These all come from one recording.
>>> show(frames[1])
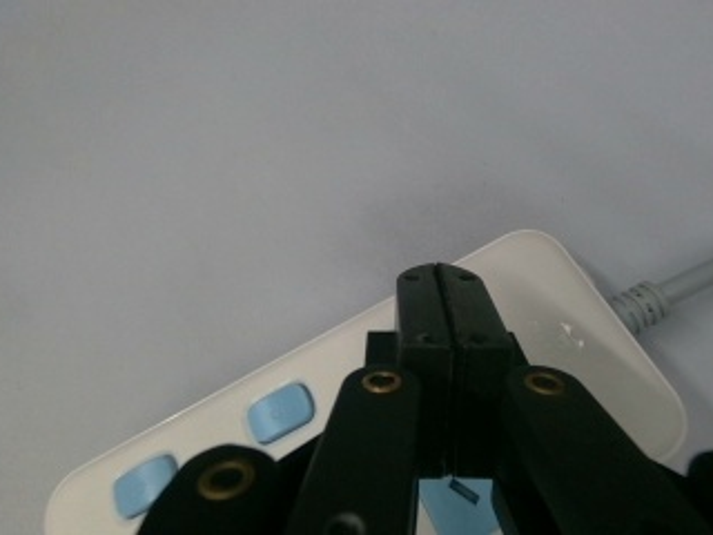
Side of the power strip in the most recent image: right.
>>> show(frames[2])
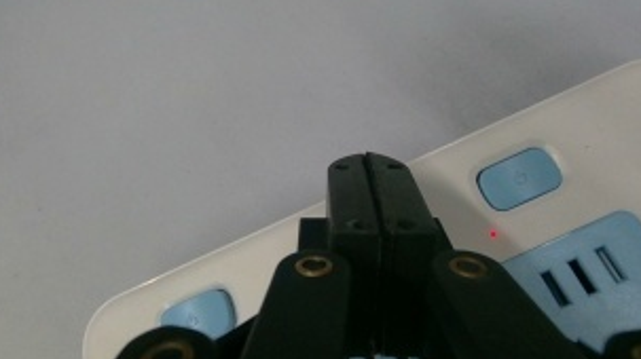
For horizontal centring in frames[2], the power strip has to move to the left.
